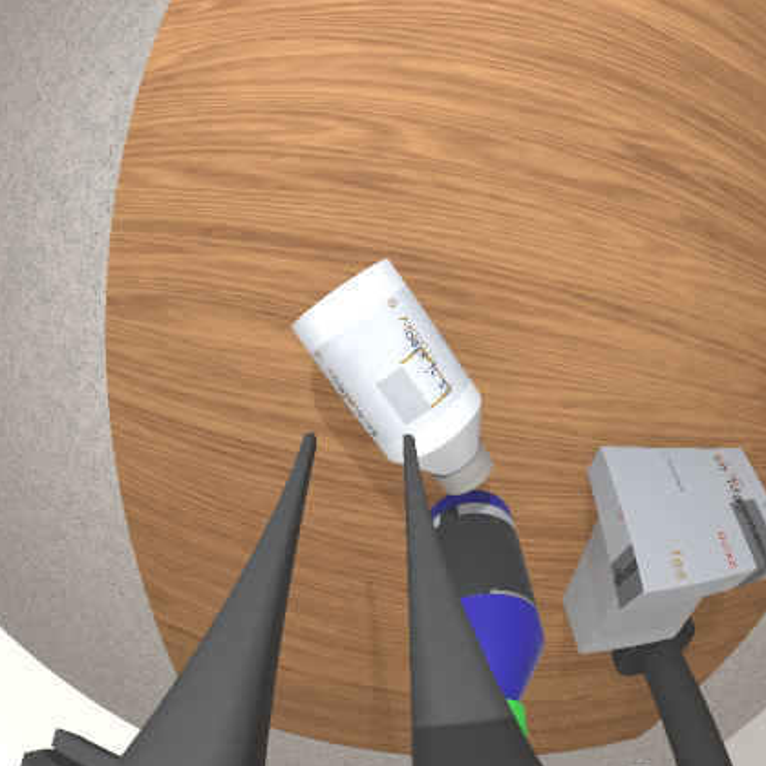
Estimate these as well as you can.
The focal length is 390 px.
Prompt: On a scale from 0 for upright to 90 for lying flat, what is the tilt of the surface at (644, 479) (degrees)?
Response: 21 degrees

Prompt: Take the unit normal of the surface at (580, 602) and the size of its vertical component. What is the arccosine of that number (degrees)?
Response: 90 degrees

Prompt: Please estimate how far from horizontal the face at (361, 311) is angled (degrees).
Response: 18 degrees

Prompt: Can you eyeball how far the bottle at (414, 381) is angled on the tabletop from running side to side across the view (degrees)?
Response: 55 degrees

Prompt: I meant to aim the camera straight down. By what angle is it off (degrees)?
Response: 18 degrees

